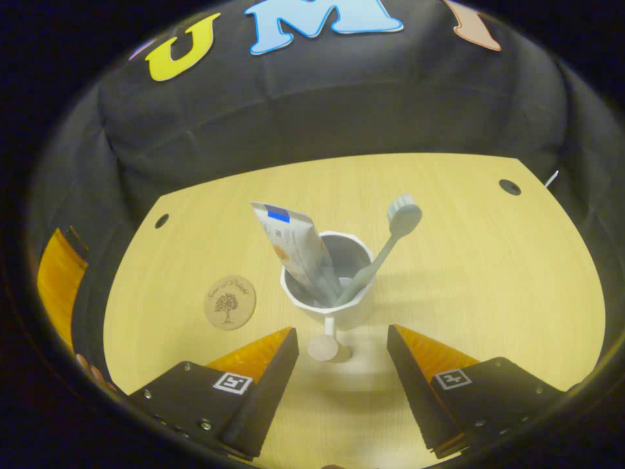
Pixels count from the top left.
how far away is the spot at pixel column 460, row 103 from the camera in this shot
Reply in plain English. Looking through the camera, the spot at pixel column 460, row 103 is about 309 millimeters away.
What's the z-distance of the spot at pixel column 212, row 358 from the camera? Reply in plain English. The spot at pixel column 212, row 358 sits 191 millimeters from the camera.
Looking at this photo, what's the depth of the spot at pixel column 252, row 151? Reply in plain English. The distance between the camera and the spot at pixel column 252, row 151 comes out to 537 millimeters.
Please report the distance between the lens and the spot at pixel column 240, row 385. Reply in plain English. The spot at pixel column 240, row 385 lies at roughly 61 millimeters from the camera.
Let me know the depth of the spot at pixel column 459, row 316. Reply in plain English. From the lens, the spot at pixel column 459, row 316 is about 169 millimeters away.
Estimate the camera's range to the spot at pixel column 260, row 258. Reply in plain English. The z-distance from the camera to the spot at pixel column 260, row 258 is 287 millimeters.
